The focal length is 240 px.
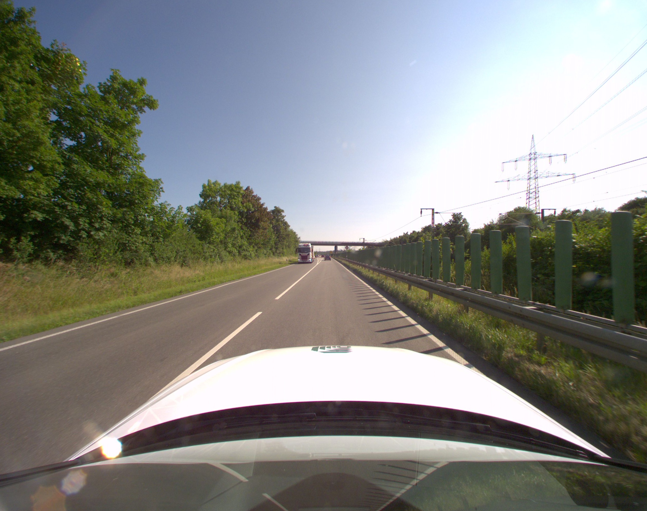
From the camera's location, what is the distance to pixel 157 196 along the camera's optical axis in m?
15.2

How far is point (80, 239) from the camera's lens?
10266 mm

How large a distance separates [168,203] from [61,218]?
5161 mm

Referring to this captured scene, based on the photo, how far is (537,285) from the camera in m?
5.50

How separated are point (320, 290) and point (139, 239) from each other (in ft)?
34.3

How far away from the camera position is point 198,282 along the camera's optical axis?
14575 millimetres

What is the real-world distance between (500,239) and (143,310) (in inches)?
366

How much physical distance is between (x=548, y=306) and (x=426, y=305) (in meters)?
3.19

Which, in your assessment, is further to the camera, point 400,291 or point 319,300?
point 400,291

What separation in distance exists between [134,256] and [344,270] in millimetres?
15797

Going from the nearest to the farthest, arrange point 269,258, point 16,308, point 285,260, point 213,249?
1. point 16,308
2. point 213,249
3. point 269,258
4. point 285,260

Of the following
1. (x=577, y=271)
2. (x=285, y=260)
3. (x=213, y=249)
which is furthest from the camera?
(x=285, y=260)

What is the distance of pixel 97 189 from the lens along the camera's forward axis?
10.6 meters

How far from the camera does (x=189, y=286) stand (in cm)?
1203

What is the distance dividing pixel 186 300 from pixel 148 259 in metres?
7.74

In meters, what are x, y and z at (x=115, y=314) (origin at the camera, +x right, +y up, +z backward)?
(-5.84, -1.63, -6.67)

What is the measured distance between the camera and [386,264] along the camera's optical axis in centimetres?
1335

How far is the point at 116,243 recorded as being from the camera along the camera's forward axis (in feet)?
40.1

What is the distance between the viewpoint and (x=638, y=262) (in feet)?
13.3

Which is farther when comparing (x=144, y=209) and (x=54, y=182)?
(x=144, y=209)

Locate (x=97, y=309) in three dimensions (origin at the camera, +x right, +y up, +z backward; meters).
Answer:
(-6.53, -1.56, -6.86)

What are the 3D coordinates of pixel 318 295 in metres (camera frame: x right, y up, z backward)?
(-0.35, -1.54, -9.13)
